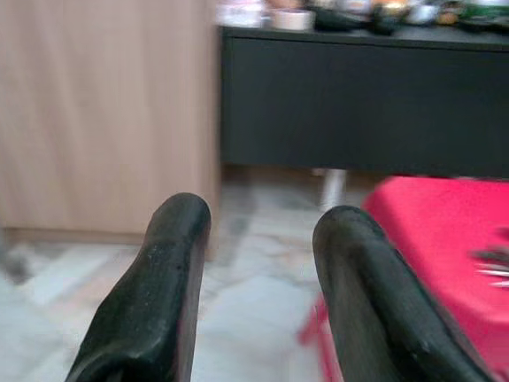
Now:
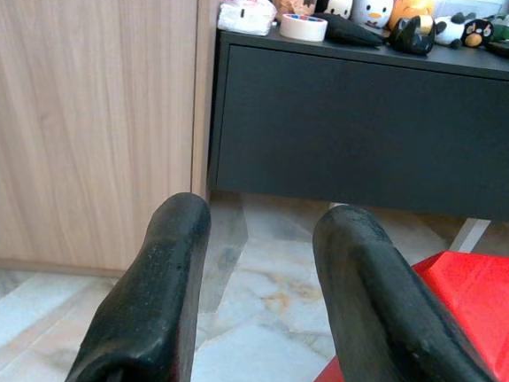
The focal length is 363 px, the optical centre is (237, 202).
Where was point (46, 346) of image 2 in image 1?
[93, 297]
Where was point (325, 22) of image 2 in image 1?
[310, 13]
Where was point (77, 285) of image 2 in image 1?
[112, 251]
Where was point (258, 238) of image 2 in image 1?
[264, 209]
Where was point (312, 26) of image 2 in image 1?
[299, 17]
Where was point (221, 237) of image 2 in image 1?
[232, 209]
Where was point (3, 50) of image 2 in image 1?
[55, 53]
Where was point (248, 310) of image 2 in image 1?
[259, 265]
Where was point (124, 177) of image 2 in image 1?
[150, 151]
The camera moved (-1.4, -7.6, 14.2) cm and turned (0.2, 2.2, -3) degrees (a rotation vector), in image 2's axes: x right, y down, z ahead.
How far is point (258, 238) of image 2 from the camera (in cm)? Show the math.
Same point in image 1: (264, 209)
Lens distortion: small
With the camera's turn undone = (264, 209) rotated by (-0.2, -2.2, 3) degrees = (250, 211)
Shift in y = 211 - 238 = -27 px
Pixels from centre = 211 - 202 = 9 px
Depth = (focal length · move down - pixels from centre · move ahead) / shift = (363 · (-7.6) - 9 · 14.2) / (-27) = (-2758.8 - 127.8) / (-27) = -2886.6 / (-27) = 106.9 cm
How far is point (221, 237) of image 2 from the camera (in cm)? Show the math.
Same point in image 1: (232, 209)
Lens distortion: small
With the camera's turn undone = (232, 209) rotated by (-0.2, -2.2, 3) degrees = (218, 210)
Shift in y = 210 - 237 = -27 px
Pixels from centre = 210 - 202 = 8 px
Depth = (focal length · move down - pixels from centre · move ahead) / shift = (363 · (-7.6) - 8 · 14.2) / (-27) = (-2758.8 - 113.6) / (-27) = -2872.4 / (-27) = 106.4 cm
